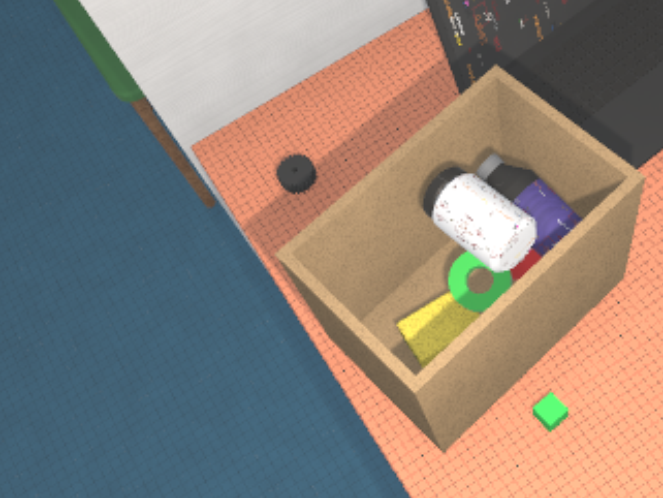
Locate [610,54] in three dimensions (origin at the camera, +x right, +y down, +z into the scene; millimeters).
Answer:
(371, -259, 1072)

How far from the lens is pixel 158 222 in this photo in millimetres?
2222

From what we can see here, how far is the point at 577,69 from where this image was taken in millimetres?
1072

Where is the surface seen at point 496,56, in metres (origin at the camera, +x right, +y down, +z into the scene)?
(0.218, -0.251, 1.077)

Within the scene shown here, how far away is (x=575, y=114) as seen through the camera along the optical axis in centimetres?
104.0

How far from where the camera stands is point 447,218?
810 mm

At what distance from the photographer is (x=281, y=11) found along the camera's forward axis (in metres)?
1.078

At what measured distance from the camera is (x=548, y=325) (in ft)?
2.768

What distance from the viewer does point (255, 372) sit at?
195.2 centimetres

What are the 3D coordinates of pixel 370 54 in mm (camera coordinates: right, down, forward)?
(58, -271, 1179)

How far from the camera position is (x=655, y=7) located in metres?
1.090

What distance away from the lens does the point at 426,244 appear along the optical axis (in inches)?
38.29
